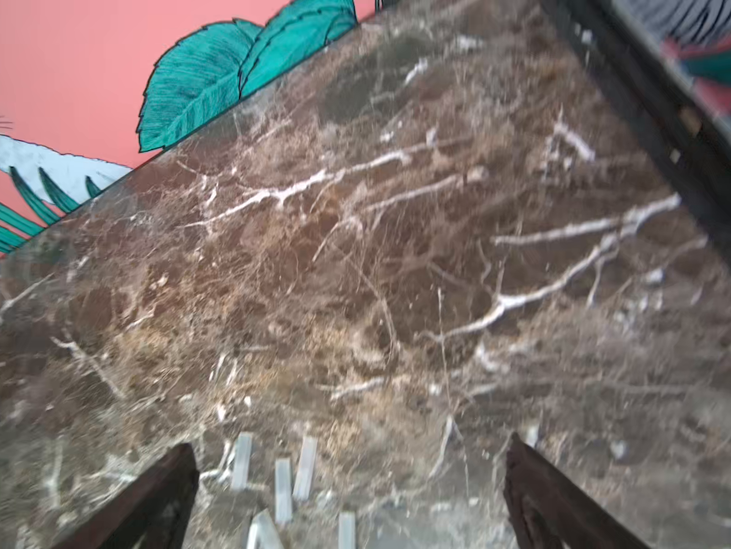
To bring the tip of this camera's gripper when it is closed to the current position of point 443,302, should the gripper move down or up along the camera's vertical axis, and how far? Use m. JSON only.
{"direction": "up", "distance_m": 0.032}

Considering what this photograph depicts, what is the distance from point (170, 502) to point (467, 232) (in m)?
0.24

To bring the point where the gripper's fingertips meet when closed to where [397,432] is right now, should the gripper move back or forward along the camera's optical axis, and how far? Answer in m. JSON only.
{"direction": "forward", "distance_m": 0.140}

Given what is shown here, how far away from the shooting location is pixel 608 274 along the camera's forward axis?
22.2 centimetres

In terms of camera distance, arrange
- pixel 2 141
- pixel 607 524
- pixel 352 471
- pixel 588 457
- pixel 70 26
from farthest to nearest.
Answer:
pixel 2 141 → pixel 70 26 → pixel 352 471 → pixel 588 457 → pixel 607 524

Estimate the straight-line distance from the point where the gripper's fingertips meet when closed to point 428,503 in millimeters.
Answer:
165

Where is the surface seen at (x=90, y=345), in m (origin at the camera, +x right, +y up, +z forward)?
(-0.337, -0.081, 0.354)

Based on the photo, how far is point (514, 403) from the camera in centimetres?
21.8

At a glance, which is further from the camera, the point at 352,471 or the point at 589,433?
the point at 352,471

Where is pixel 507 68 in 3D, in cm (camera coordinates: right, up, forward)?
(12.4, 16.9, 28.3)

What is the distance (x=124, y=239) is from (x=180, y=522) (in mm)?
412

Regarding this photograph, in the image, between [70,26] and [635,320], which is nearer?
[635,320]

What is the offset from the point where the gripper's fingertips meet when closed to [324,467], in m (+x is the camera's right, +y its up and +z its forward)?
(-0.029, -0.092, 0.149)

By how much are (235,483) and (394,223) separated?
0.840 feet

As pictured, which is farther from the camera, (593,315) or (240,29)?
(240,29)

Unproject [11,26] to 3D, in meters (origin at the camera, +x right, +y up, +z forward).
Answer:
(-0.342, 0.223, 0.281)

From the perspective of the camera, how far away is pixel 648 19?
0.993 feet

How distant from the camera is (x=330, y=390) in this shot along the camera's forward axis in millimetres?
257

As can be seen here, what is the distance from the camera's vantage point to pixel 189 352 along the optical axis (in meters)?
0.31

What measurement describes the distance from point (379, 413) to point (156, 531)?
0.18m

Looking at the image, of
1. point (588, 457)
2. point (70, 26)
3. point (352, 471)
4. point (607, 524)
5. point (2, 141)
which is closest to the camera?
point (607, 524)

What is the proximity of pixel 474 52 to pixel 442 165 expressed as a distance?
0.11m

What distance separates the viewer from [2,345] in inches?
15.96

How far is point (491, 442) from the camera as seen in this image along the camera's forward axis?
216 mm

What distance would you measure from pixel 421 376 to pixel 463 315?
54 mm

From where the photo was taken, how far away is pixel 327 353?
26.5cm

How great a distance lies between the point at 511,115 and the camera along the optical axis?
10.65 inches
